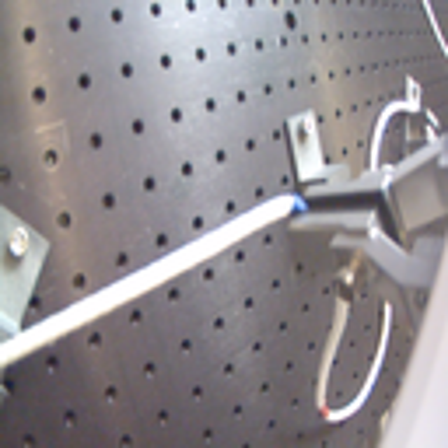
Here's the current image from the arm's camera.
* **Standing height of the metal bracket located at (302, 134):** 1.1 inches
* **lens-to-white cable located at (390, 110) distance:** 13.5 inches
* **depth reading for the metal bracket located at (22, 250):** 6.1 inches
